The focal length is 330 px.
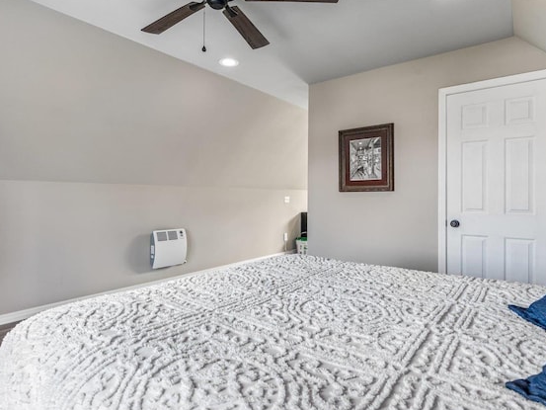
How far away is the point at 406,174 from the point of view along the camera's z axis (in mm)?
3267

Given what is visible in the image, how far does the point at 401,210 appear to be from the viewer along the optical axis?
3.30m

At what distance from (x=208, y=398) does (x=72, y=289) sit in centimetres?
314

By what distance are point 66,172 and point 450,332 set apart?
3299mm

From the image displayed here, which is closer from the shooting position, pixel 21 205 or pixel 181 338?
pixel 181 338

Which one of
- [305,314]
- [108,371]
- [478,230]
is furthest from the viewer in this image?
[478,230]

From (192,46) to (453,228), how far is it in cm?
285

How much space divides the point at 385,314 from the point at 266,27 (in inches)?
87.8

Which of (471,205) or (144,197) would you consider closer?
(471,205)

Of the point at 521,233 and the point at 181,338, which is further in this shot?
the point at 521,233

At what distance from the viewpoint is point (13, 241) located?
110 inches

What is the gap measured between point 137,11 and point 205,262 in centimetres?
307

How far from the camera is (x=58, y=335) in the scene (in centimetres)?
103

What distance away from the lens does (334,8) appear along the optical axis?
2284mm

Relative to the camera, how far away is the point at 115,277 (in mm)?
3530

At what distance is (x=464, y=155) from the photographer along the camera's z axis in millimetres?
2972

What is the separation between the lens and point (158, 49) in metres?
2.91

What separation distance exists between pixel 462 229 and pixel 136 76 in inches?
127

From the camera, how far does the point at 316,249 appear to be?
386cm

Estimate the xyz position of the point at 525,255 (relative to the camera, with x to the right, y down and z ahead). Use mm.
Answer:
(2036, 407, 2738)

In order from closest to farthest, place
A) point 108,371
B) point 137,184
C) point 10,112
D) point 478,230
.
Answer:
point 108,371 → point 10,112 → point 478,230 → point 137,184

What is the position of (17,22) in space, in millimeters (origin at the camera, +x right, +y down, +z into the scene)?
(-1733, -1237, 2159)

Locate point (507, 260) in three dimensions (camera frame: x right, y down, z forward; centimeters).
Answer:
(195, 46, 282)
